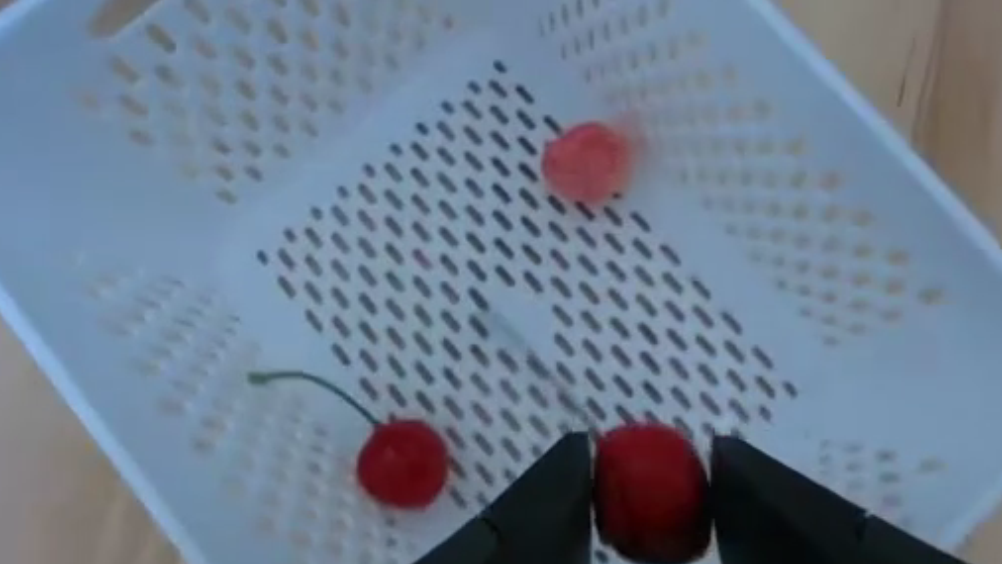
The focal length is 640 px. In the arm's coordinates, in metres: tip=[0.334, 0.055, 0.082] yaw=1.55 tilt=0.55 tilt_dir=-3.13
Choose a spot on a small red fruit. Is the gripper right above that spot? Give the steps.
Small red fruit: pixel (648, 493)
Spot straight below the gripper: (651, 471)
Error right in the image ≈ -0.002 m
Error up in the image ≈ -0.004 m
Image right, in the arm's axes = (cos(yaw), sin(yaw)) = (cos(1.55), sin(1.55)) = (0.021, 1.000)
Image up, in the arm's axes = (-sin(yaw), cos(yaw)) = (-1.000, 0.021)
Move = error right * image right + error up * image up = -0.002 * (0.021, 1.000) + (-0.004) * (-1.000, 0.021) = (0.004, -0.002) m
New position = tip + move = (0.334, 0.055) + (0.004, -0.002) = (0.338, 0.053) m
Distance to move = sqrt(0.004^2 + (-0.002)^2) = 0.004 m
Lined up (within 0.02 m)? 0.004 < 0.02, so yes
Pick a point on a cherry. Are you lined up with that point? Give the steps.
Cherry: pixel (404, 466)
Spot straight below the gripper: (651, 471)
Error right in the image ≈ -0.064 m
Error up in the image ≈ 0.003 m
Image right, in the arm's axes = (cos(yaw), sin(yaw)) = (cos(1.55), sin(1.55)) = (0.021, 1.000)
Image up, in the arm's axes = (-sin(yaw), cos(yaw)) = (-1.000, 0.021)
Move = error right * image right + error up * image up = -0.064 * (0.021, 1.000) + 0.003 * (-1.000, 0.021) = (-0.004, -0.064) m
New position = tip + move = (0.334, 0.055) + (-0.004, -0.064) = (0.330, -0.009) m
Distance to move = sqrt((-0.004)^2 + (-0.064)^2) = 0.064 m
Lined up (within 0.02 m)? 0.064 >= 0.02, so no
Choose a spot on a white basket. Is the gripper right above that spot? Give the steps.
White basket: pixel (945, 293)
Spot straight below the gripper: (651, 471)
Error right in the image ≈ 0.059 m
Error up in the image ≈ 0.034 m
Image right, in the arm's axes = (cos(yaw), sin(yaw)) = (cos(1.55), sin(1.55)) = (0.021, 1.000)
Image up, in the arm's axes = (-sin(yaw), cos(yaw)) = (-1.000, 0.021)
Move = error right * image right + error up * image up = 0.059 * (0.021, 1.000) + 0.034 * (-1.000, 0.021) = (-0.033, 0.060) m
New position = tip + move = (0.334, 0.055) + (-0.033, 0.060) = (0.301, 0.115) m
Distance to move = sqrt((-0.033)^2 + 0.060^2) = 0.068 m
Lined up (within 0.02 m)? 0.068 >= 0.02, so no
